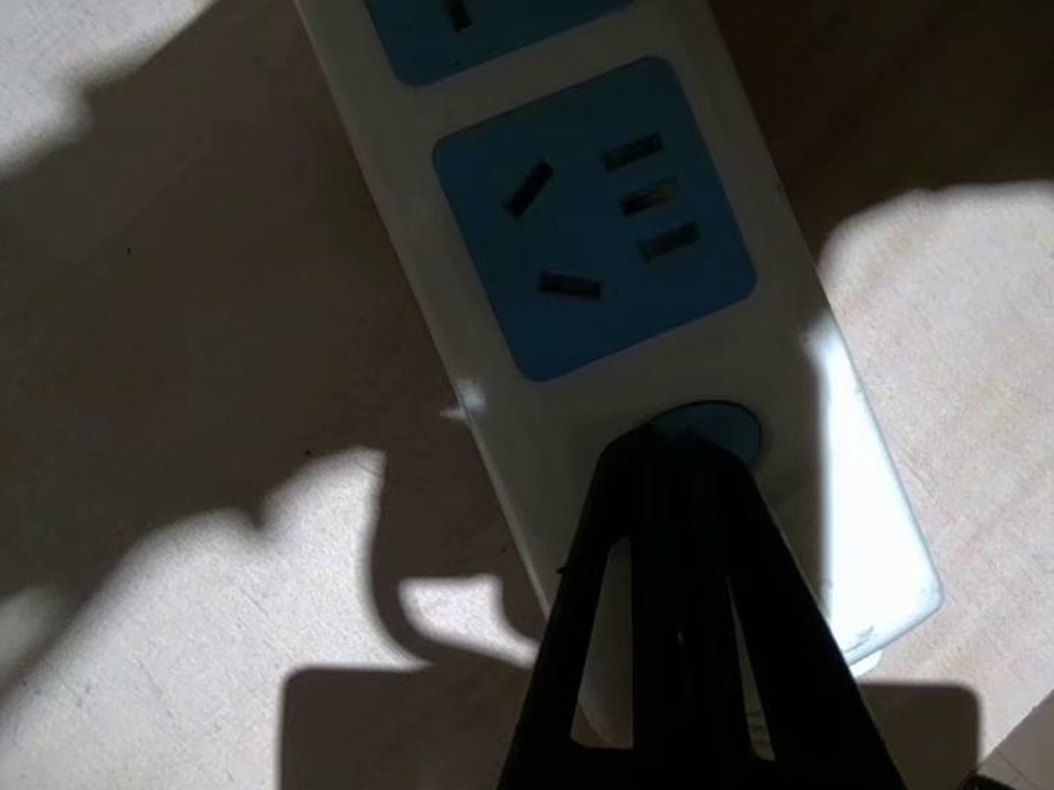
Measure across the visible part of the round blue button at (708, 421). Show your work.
True span ≈ 1.3 cm
Endpoints: (672, 408), (763, 443)
Span in the image = sqrt((763 - 672)^2 + (443 - 408)^2) = 97 px
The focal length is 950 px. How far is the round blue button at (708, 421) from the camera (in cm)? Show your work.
Depth = focal length * true span / span in the image = 950 * 1.3 / 97 = 12.7 cm
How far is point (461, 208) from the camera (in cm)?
12.0
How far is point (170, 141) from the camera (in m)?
0.163
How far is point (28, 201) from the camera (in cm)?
16.0
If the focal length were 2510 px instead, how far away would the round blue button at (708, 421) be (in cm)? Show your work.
Depth = focal length * true span / span in the image = 2510 * 1.3 / 97 = 33.6 cm
